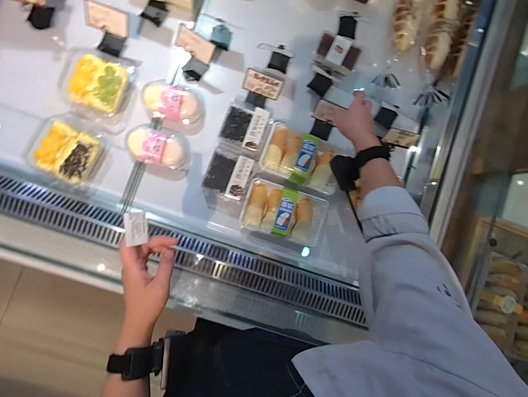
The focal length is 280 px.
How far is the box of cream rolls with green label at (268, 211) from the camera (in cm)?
70.9
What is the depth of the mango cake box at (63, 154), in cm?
66.7
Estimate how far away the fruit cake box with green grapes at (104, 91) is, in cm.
68.5
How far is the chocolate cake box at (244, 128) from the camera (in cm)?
69.9
